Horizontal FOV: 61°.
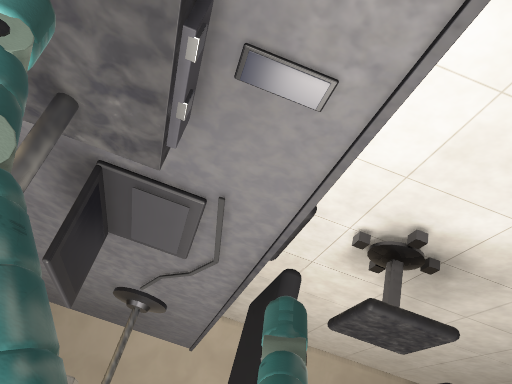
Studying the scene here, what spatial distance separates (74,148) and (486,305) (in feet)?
9.280

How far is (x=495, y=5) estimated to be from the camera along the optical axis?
49.63 inches

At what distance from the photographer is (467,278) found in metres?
2.651

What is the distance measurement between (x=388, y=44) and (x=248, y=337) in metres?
1.187

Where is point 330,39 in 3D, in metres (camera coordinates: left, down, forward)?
(-0.103, -0.211, 0.602)

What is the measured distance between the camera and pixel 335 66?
25.11 inches

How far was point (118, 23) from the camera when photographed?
491 millimetres

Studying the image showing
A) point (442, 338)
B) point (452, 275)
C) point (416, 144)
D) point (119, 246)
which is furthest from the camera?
point (452, 275)

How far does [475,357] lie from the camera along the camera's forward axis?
12.413ft

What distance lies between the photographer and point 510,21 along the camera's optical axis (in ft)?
4.225

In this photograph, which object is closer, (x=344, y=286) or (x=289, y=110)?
(x=289, y=110)

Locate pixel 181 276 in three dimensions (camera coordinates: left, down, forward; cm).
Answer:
(27.0, 30.6, 157.8)

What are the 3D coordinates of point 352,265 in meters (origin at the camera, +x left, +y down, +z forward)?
(-0.645, 0.491, 2.914)

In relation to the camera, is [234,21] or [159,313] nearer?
[234,21]

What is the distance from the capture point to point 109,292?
2103 mm

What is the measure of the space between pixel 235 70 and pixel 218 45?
5.0 cm

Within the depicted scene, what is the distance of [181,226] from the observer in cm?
118.9

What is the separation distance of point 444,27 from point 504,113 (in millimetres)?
1221

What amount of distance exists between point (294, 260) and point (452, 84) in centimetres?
183.5

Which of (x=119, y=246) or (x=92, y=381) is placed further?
(x=92, y=381)

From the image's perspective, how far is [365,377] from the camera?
488.4cm

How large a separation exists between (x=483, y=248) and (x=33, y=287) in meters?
2.607

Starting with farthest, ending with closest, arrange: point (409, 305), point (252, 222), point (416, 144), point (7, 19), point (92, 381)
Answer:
point (92, 381)
point (409, 305)
point (416, 144)
point (252, 222)
point (7, 19)
